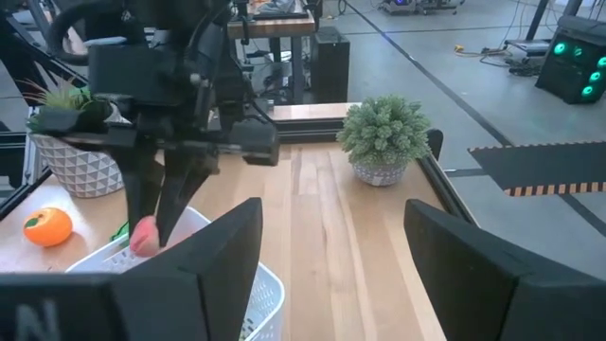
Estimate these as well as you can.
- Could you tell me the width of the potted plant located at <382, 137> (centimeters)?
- 13.7 centimeters
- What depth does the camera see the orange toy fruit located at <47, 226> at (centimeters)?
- 42.7 centimeters
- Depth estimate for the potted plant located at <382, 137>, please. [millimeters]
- 461 millimeters
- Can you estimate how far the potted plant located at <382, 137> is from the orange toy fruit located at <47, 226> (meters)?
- 0.497 meters
